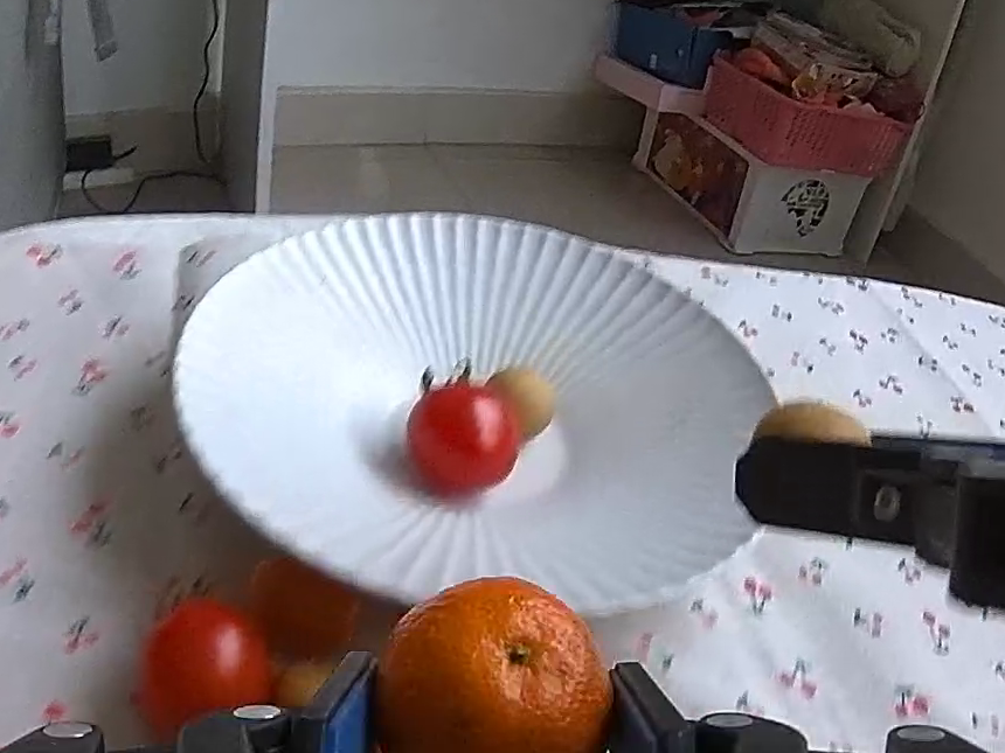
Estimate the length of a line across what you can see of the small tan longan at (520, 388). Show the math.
Real span ≈ 2.6 cm
Edge pixels: (506, 368), (547, 426)
Span in the image = √((547 − 506)² + (426 − 368)²) = 71 px
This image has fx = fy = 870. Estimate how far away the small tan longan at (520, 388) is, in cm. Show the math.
Distance = focal length × real span ÷ span in the image = 870 × 2.6 ÷ 71 = 31.9 cm
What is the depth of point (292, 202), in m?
1.153
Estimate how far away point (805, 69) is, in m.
1.060
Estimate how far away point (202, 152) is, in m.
1.116
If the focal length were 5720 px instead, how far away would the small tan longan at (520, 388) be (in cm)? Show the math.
Distance = focal length × real span ÷ span in the image = 5720 × 2.6 ÷ 71 = 209.5 cm
